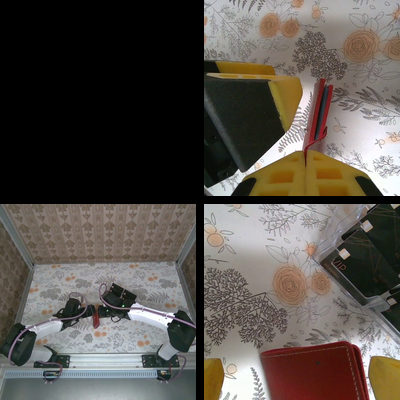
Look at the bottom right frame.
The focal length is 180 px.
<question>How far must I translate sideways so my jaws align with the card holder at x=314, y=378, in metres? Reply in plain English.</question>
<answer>The lateral shift required before the jaws line up with the card holder at x=314, y=378 is 0.013 metres to the right.</answer>
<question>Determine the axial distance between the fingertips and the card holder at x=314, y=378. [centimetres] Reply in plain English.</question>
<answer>Measured along the approach axis, the fingertips are short of the card holder at x=314, y=378 by 1.6 centimetres.</answer>
